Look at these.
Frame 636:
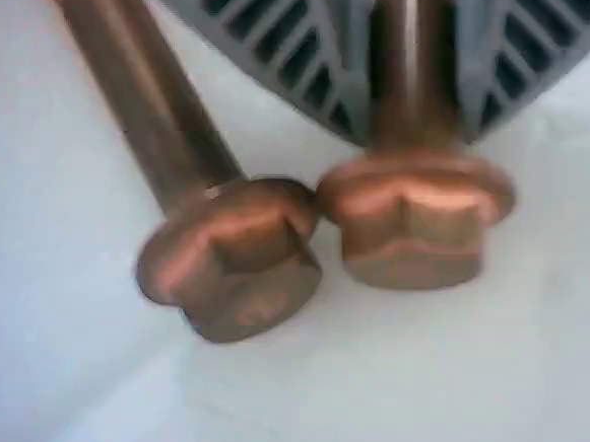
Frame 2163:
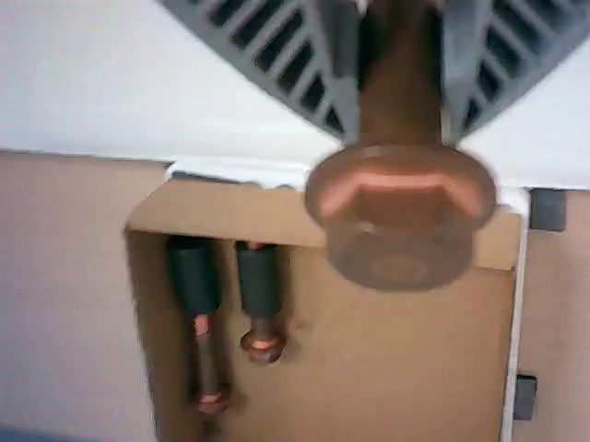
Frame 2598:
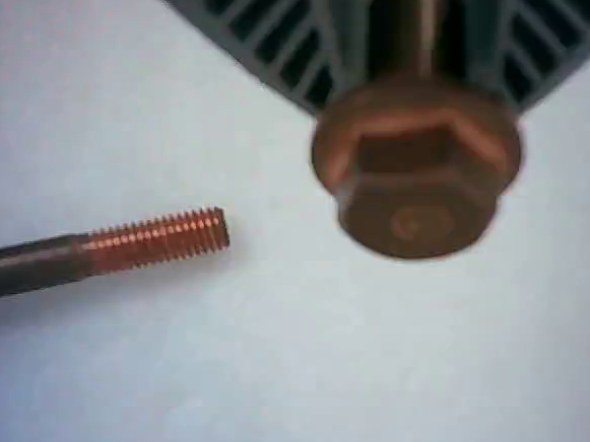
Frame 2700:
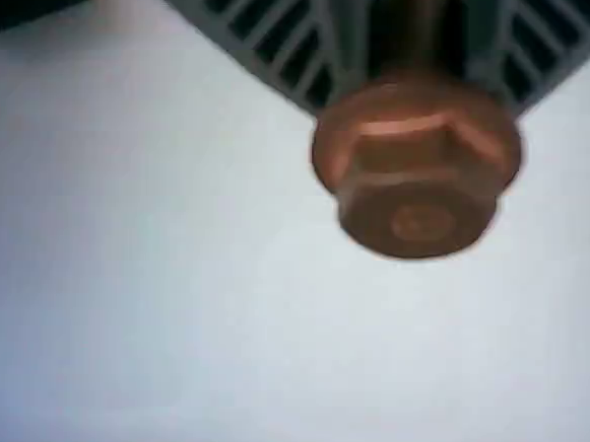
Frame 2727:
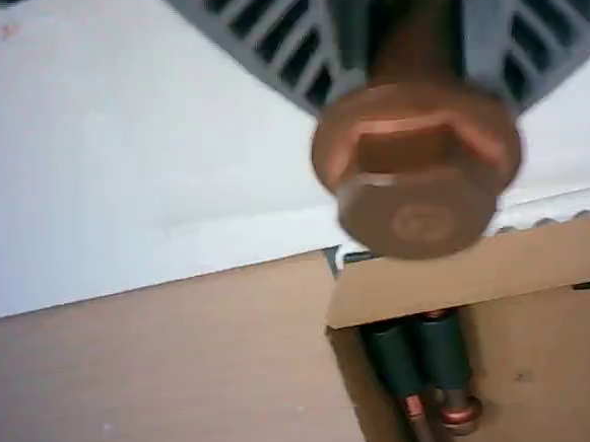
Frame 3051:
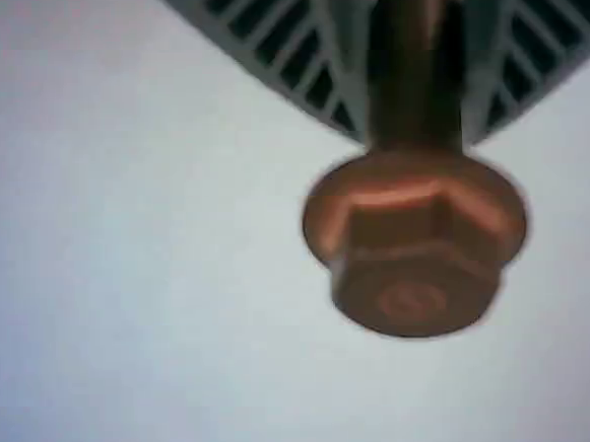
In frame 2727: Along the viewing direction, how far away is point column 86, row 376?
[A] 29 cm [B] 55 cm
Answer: [A]
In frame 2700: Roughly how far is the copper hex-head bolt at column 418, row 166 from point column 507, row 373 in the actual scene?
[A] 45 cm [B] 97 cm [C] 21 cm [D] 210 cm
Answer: [C]
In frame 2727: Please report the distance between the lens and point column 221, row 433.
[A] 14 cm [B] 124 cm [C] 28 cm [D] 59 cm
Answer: [C]
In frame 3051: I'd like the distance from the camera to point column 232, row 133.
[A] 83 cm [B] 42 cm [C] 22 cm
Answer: [C]
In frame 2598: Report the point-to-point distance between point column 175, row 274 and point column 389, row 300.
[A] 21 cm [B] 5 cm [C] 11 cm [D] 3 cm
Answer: [C]
